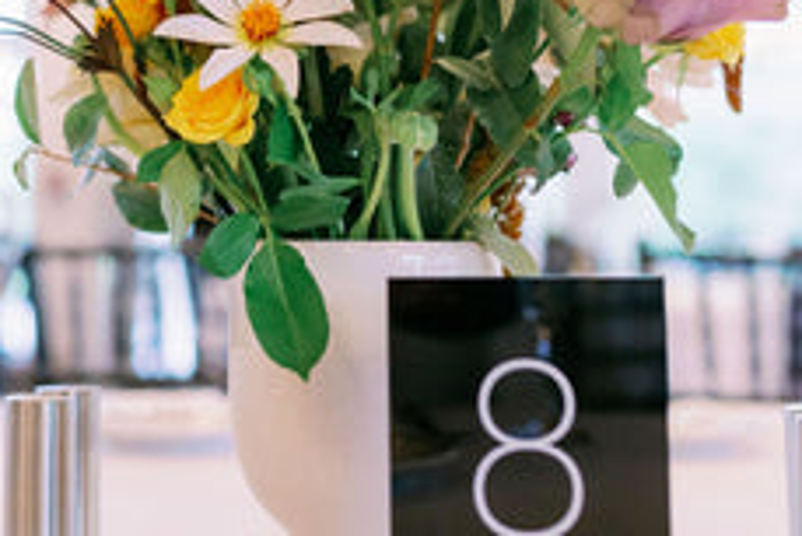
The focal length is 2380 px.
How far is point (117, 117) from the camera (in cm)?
109.1
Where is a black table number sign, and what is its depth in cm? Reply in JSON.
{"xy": [530, 502], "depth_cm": 94.4}
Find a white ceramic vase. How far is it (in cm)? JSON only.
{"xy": [334, 432], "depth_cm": 104.8}
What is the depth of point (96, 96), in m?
1.09
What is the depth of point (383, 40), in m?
1.05
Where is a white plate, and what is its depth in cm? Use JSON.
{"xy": [166, 415], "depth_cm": 162.8}
